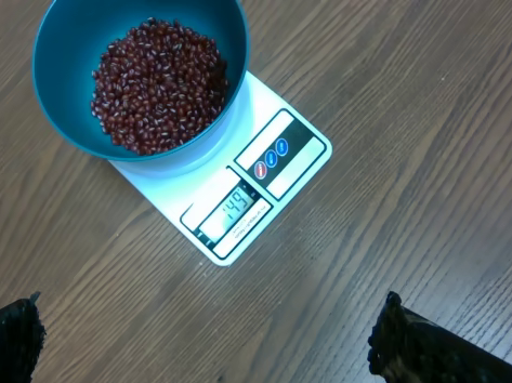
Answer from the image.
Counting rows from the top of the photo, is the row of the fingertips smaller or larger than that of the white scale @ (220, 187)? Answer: The row number is larger for the fingertips.
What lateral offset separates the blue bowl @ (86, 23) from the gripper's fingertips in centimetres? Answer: I'd say 11 centimeters left.
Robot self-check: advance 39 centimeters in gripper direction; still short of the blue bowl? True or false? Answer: false
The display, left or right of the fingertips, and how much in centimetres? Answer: It's 2 centimeters right.
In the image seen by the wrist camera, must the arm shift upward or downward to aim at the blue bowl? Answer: Direction: up.
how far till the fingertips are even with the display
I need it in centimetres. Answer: 21 centimeters from the fingertips.
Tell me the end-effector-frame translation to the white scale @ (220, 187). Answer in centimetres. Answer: Go 1 centimeter right, 6 centimeters down and 22 centimeters forward.
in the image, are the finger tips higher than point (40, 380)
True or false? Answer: True.
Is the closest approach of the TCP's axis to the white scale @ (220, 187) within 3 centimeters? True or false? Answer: false
